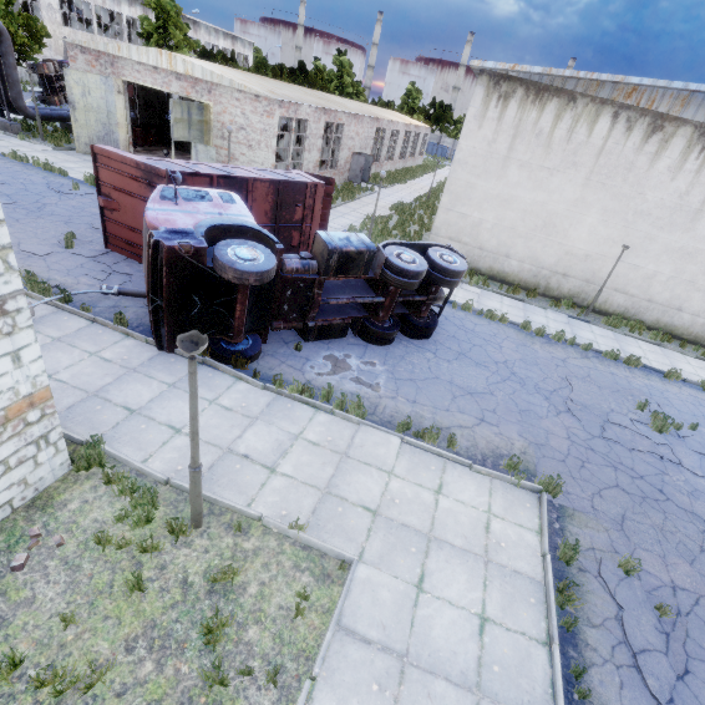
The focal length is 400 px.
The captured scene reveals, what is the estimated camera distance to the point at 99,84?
22.4 m

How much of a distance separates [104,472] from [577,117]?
19675 mm

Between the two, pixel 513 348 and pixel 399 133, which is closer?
pixel 513 348

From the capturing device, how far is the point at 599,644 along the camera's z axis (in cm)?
562

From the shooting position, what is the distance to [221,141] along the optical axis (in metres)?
22.8

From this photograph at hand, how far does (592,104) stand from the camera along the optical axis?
15679mm

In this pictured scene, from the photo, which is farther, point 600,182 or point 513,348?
point 600,182

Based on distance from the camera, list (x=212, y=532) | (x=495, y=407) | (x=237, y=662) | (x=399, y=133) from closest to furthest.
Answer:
(x=237, y=662) < (x=212, y=532) < (x=495, y=407) < (x=399, y=133)

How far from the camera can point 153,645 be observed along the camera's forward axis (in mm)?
4727

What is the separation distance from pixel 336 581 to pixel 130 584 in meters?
2.71

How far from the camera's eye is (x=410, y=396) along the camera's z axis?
10.1m

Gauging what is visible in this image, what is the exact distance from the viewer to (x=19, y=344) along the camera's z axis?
512 centimetres

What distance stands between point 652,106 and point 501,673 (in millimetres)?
19374

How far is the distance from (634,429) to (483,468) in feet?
18.8

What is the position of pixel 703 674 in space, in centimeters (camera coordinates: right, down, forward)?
(524, 481, 551)

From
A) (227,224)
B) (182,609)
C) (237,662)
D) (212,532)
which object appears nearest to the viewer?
(237,662)

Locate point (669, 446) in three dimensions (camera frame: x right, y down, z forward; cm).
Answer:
(868, 258, 1040)

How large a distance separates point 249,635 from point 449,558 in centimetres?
324

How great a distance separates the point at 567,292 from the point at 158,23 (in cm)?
3618

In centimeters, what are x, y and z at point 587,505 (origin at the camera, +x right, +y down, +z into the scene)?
(493, 321, 800)

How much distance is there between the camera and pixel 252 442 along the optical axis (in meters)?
7.71

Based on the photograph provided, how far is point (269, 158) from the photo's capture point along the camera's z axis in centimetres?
2237
